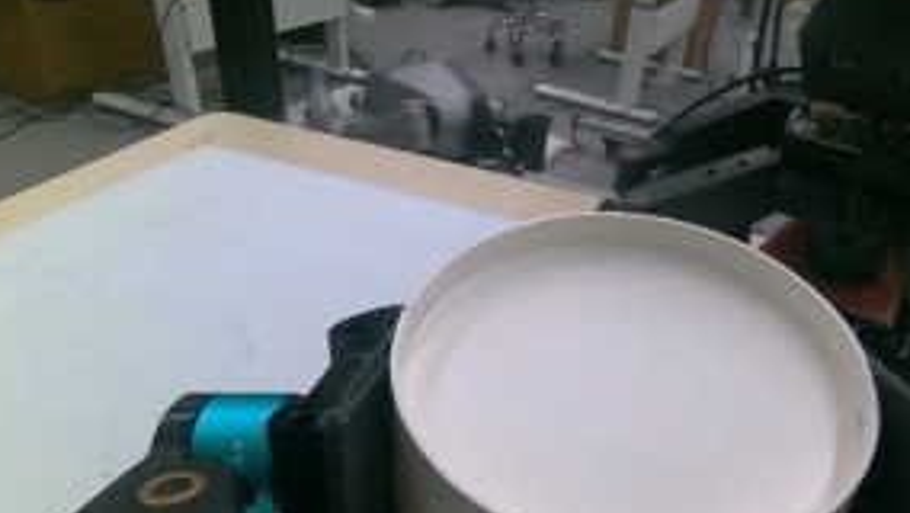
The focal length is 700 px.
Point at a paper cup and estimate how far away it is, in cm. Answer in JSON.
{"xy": [632, 379], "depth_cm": 8.9}
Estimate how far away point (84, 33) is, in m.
2.06
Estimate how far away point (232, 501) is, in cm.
6.8
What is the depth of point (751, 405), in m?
0.09
